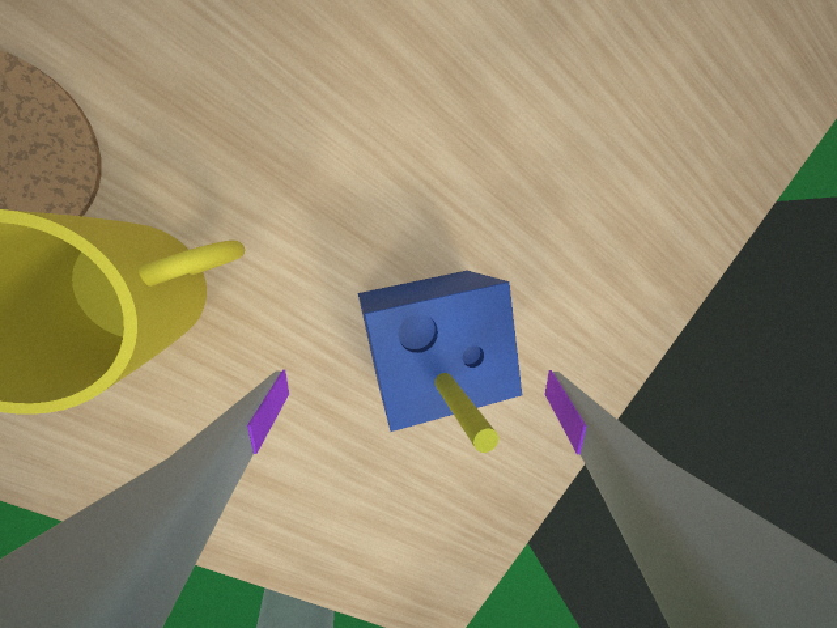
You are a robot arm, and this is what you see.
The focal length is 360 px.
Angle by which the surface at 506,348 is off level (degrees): 0°
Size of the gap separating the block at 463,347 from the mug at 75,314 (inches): 3 inches
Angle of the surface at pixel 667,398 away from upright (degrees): 0°
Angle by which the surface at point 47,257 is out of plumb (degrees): 2°
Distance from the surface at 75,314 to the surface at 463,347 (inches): 9 inches
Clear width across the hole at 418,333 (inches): 1 inch
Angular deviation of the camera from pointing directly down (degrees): 17°
